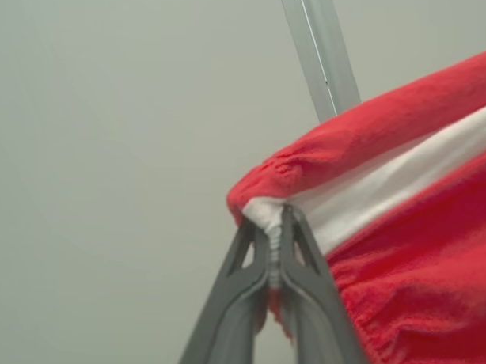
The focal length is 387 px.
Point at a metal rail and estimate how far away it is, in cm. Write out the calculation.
Pixel: (314, 27)
Opposite edges: (288, 24), (335, 11)
Apparent size = sqrt((335 - 288)^2 + (24 - 11)^2) = 49 px
Actual size: about 7.0 cm
Depth = focal length * actual size / apparent size = 387 * 7.0 / 49 = 55.3 cm
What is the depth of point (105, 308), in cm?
47.2
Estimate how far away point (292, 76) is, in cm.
52.4
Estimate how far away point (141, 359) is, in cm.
48.8
